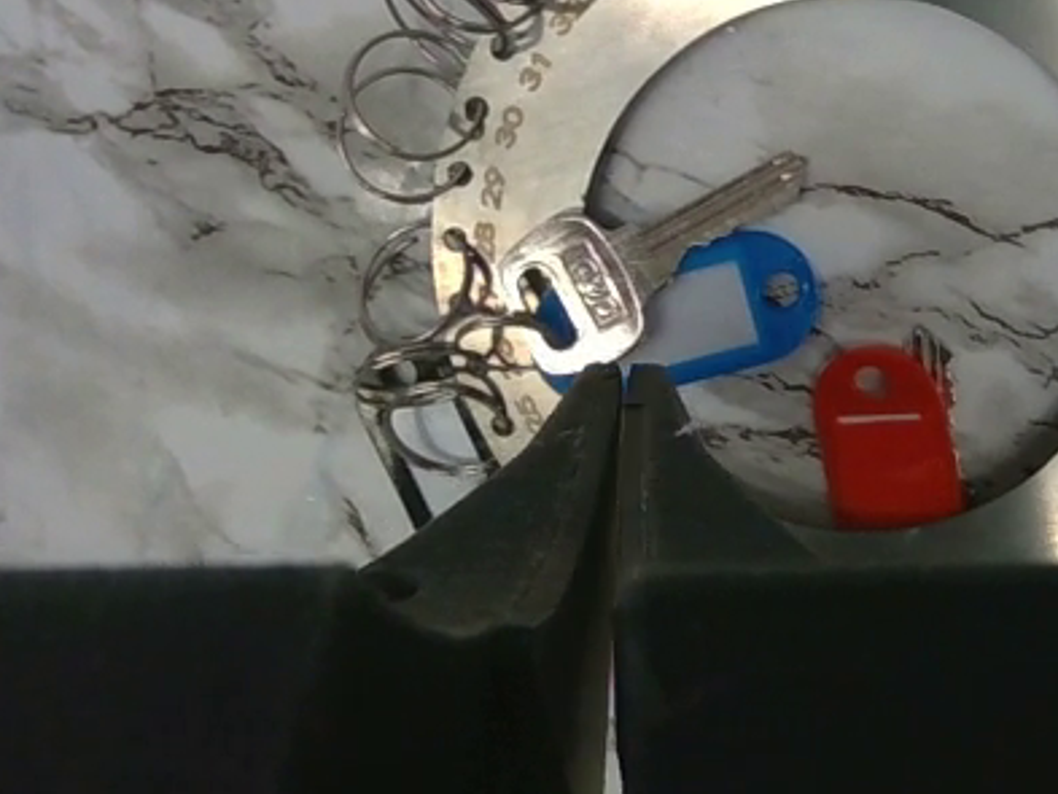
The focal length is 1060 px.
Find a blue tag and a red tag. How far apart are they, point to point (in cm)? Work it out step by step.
Blue tag: pixel (763, 257), depth ≈ 17.3 cm
Red tag: pixel (889, 458), depth ≈ 17.3 cm
Difference in the image plane ≈ 3.9 cm
Depth difference = 17.3 - 17.3 = 0.0 cm
Distance = √(difference in the image plane² + depth difference²) = √(3.9² + 0.0²) = 3.9 cm
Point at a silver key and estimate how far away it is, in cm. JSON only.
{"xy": [601, 270], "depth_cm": 17.8}
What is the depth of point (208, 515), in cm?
21.8
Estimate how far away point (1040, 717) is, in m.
0.031
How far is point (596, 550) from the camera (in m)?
0.086
